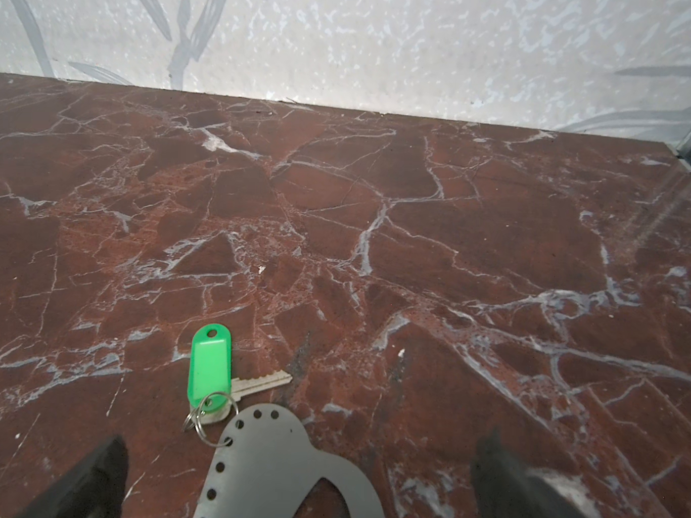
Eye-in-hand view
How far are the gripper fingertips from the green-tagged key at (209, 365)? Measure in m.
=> 0.102
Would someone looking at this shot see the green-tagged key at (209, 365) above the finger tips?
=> yes
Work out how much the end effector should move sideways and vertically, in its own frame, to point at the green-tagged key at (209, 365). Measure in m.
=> 0.044 to the left / 0.046 down
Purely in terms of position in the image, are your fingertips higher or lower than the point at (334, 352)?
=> lower
